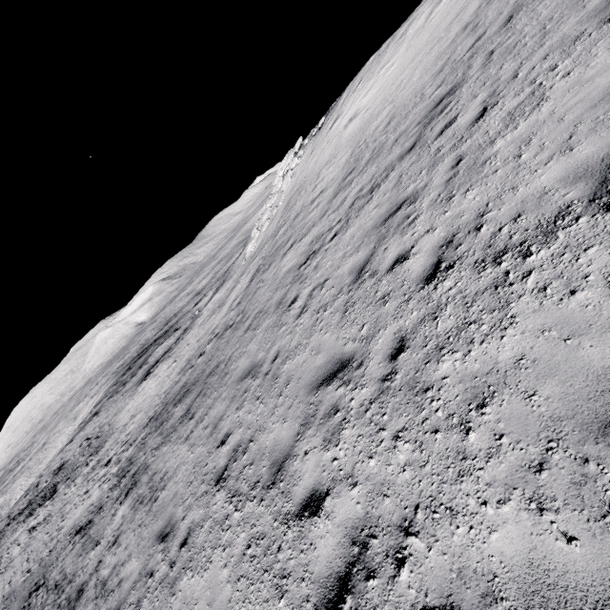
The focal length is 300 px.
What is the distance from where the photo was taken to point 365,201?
8.94m

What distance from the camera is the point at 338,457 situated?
4.08 meters

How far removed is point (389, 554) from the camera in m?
2.88

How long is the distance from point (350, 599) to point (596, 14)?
9.11 metres

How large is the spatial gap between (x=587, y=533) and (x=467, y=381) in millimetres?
1420

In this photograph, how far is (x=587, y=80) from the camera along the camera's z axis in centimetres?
435

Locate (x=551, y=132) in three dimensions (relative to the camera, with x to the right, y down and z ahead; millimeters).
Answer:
(3496, -2441, 4328)

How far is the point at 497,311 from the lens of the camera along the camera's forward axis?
341 centimetres

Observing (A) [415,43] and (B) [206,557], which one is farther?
(A) [415,43]

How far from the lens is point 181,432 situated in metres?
11.0

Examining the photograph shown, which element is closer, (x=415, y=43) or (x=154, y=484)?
(x=154, y=484)

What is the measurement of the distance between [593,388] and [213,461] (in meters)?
7.31

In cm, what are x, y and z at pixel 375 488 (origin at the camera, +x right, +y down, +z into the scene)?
(78, 204, 339)

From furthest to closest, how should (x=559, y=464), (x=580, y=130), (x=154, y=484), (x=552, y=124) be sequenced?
(x=154, y=484) → (x=552, y=124) → (x=580, y=130) → (x=559, y=464)

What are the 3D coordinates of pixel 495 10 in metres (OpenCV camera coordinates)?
(5.69, -8.83, 9.13)

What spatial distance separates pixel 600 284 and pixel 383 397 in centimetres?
251

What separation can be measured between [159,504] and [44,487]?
3251 centimetres

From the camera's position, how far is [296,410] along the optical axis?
5.58 m

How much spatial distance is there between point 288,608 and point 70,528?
19887mm

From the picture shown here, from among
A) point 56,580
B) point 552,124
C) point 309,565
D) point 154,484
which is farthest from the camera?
point 56,580

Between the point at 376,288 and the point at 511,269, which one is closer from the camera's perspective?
the point at 511,269

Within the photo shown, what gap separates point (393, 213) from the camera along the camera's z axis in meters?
7.00

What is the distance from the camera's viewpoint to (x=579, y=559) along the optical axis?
1938 mm
